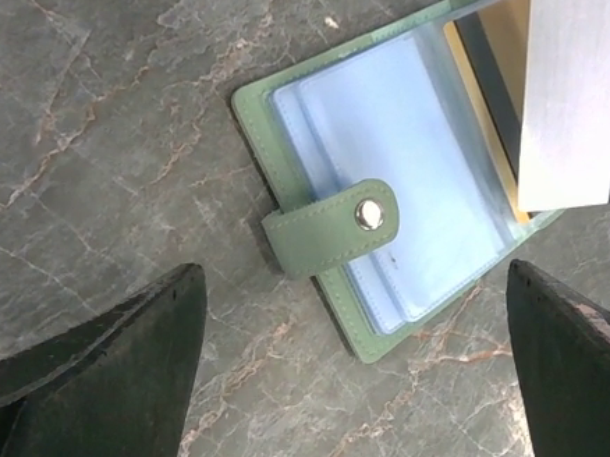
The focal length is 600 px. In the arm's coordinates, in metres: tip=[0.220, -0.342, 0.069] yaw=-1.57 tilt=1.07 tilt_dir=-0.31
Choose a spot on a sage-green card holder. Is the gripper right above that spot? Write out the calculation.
Sage-green card holder: pixel (394, 225)
Where the gripper would land: (268, 274)
Offset right in the image ≈ 0.034 m
Offset up in the image ≈ 0.016 m
Image right, in the arm's axes = (cos(yaw), sin(yaw)) = (cos(-1.57), sin(-1.57)) = (0.001, -1.000)
Image up, in the arm's axes = (-sin(yaw), cos(yaw)) = (1.000, 0.001)
Move = offset right × image right + offset up × image up = 0.034 × (0.001, -1.000) + 0.016 × (1.000, 0.001) = (0.016, -0.034) m
New position = tip + move = (0.220, -0.342) + (0.016, -0.034) = (0.236, -0.376) m
Length of the move = √(0.016² + (-0.034)²) = 0.038 m
Lined up (within 0.02 m)? 0.038 ≥ 0.02, so no
